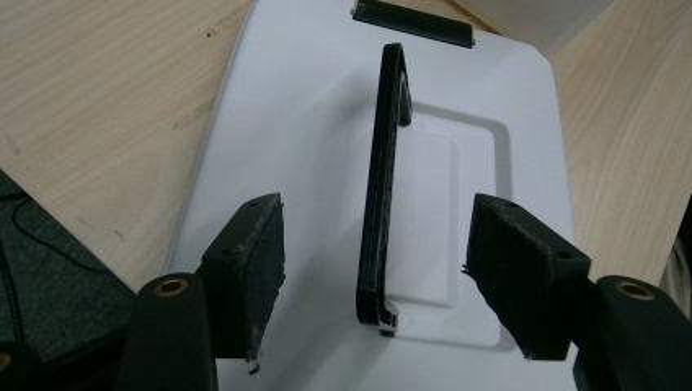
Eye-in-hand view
Question: Can you tell how far the lid at [319, 123] is from the camera? Report lengths in cm. Digits only.
Answer: 16.9

Question: How far apart are pixel [658, 160] and the black handle at [381, 178] in real space, point to point? Report lengths in cm. Digits only.
Answer: 22.8

Question: The black handle at [381, 178] vs pixel [658, 160]: is the first one nearer the camera? Reply YES or NO.
Answer: YES.

